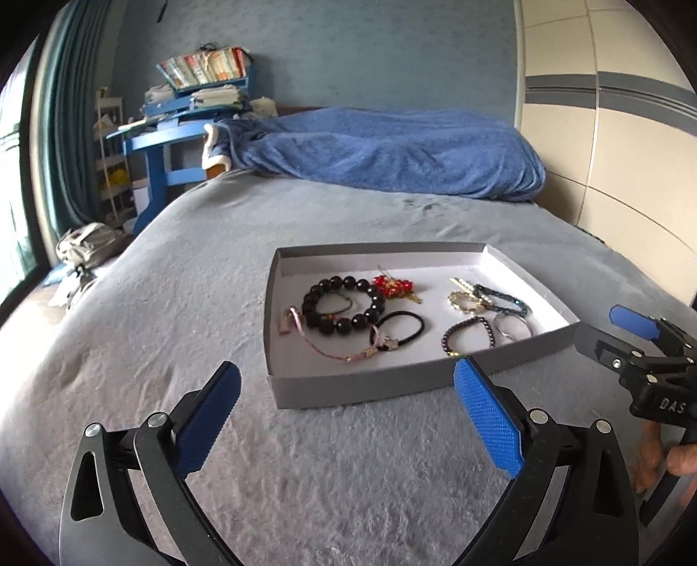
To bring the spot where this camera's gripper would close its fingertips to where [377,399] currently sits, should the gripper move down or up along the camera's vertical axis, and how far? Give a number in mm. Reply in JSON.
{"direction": "down", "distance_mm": 41}

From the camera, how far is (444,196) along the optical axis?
0.88 metres

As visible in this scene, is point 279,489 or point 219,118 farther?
point 219,118

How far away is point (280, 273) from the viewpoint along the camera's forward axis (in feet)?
0.99

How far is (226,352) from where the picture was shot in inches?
8.00

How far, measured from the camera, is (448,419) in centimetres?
16.1

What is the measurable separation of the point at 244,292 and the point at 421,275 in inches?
8.33

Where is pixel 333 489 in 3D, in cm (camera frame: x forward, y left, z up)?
(11.8, 0.9, -11.2)

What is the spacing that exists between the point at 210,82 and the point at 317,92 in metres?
0.69

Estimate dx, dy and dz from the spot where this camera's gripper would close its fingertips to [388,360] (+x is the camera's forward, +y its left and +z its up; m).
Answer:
(0.077, -0.032, -0.023)

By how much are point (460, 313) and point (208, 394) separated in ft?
0.82

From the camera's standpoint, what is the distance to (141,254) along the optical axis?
0.33 meters

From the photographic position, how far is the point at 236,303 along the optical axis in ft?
0.86

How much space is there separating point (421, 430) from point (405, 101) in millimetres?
1874

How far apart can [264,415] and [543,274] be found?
17.92 inches

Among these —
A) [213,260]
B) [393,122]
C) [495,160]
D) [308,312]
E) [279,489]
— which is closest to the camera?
[279,489]

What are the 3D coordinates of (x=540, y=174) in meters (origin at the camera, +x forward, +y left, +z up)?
(0.836, -0.800, 0.472)

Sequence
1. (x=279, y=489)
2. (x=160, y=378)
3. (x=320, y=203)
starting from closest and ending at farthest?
(x=279, y=489), (x=160, y=378), (x=320, y=203)

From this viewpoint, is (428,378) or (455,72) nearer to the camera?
(428,378)

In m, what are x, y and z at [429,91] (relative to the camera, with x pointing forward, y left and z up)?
(1.400, -0.544, 1.326)

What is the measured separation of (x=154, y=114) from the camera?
3.651ft

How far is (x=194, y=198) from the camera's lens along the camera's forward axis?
1.758 feet

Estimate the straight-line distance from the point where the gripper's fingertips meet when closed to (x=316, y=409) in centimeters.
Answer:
6.4

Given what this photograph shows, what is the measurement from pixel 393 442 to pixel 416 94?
75.77 inches

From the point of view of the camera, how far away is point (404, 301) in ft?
0.92

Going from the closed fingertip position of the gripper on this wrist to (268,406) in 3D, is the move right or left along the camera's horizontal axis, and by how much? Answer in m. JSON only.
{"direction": "left", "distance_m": 0.055}
